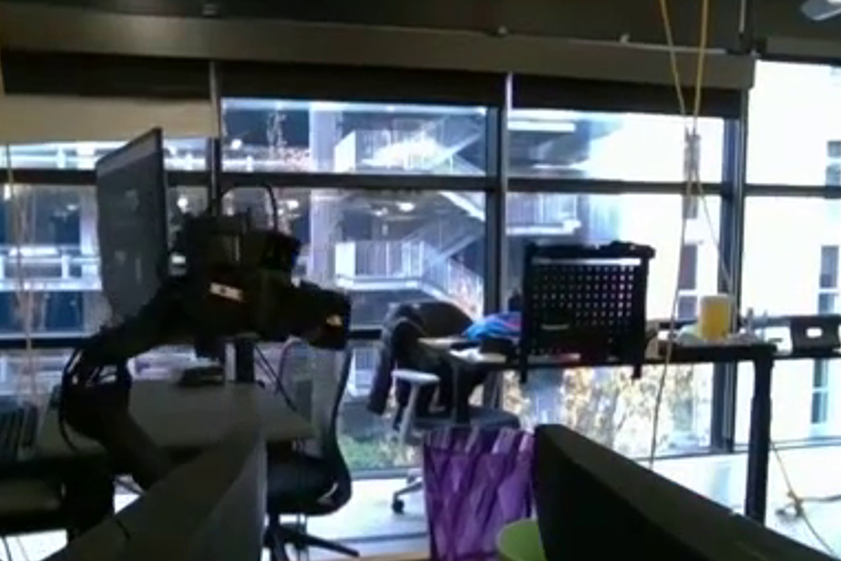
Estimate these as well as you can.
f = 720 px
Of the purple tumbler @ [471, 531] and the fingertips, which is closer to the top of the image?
the fingertips
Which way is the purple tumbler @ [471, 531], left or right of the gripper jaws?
right
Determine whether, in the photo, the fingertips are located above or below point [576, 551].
above
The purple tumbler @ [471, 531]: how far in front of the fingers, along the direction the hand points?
34.9 cm
